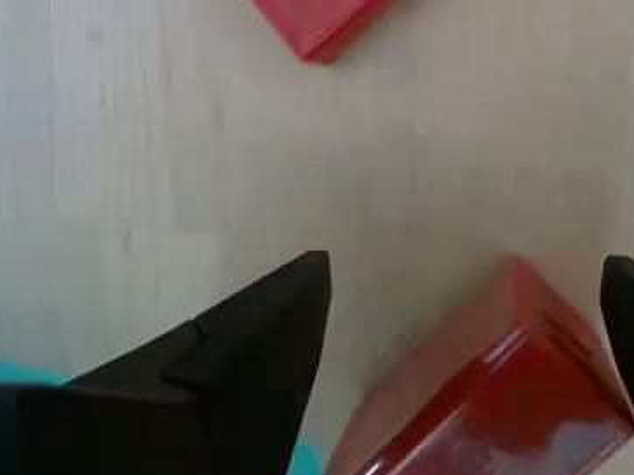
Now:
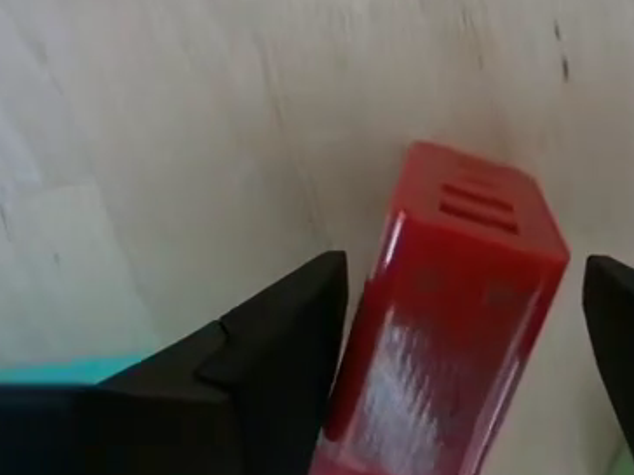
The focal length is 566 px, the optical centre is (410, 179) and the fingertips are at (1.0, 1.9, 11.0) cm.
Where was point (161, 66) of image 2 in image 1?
[319, 158]
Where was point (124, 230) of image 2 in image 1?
[228, 281]
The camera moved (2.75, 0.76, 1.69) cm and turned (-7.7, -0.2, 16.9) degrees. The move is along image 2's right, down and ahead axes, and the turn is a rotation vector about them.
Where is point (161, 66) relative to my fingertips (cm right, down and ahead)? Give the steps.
In image 1: (319, 158)
Lens distortion: small
Without the rotation = (319, 158) rotated by (7.7, 0.2, -16.9) degrees = (307, 110)
Disparity in x = 307 - 161 = 146 px
Pixels from centre = 307 - 410 = -103 px
Depth = (focal length * move right - pixels from centre * move ahead) / disparity = (566 * 2.75 - (-103) * 1.69) / 146 = (1556.5 - (-174.07)) / 146 = 1730.57 / 146 = 11.9 cm
Right of the camera = (x - centre x) * depth / focal length = (161 - 410) * 11.9 / 566 = -5.2 cm
Down from the camera = (y - centre y) * depth / focal length = (66 - 179) * 11.9 / 566 = -2.4 cm
From the fingertips = (right, down, depth) - fingertips = (-5.2, -2.4, 11.9) - (1.0, 1.9, 11.0) = (-6.2, -4.3, 0.9) cm
Would closing now pinch that exact spot? no
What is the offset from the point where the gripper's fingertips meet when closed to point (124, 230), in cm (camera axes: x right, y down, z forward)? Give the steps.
In image 1: (228, 281)
Lens distortion: small
Without the rotation = (228, 281) rotated by (7.7, 0.2, -16.9) degrees = (260, 252)
Disparity in x = 260 - 124 = 136 px
Pixels from centre = 260 - 410 = -150 px
Depth = (focal length * move right - pixels from centre * move ahead) / disparity = (566 * 2.75 - (-150) * 1.69) / 136 = (1556.5 - (-253.5)) / 136 = 1810 / 136 = 13.3 cm
Right of the camera = (x - centre x) * depth / focal length = (124 - 410) * 13.3 / 566 = -6.7 cm
Down from the camera = (y - centre y) * depth / focal length = (230 - 179) * 13.3 / 566 = 1.2 cm
From the fingertips = (right, down, depth) - fingertips = (-6.7, 1.2, 13.3) - (1.0, 1.9, 11.0) = (-7.7, -0.7, 2.3) cm
Would closing now pinch that exact spot? no
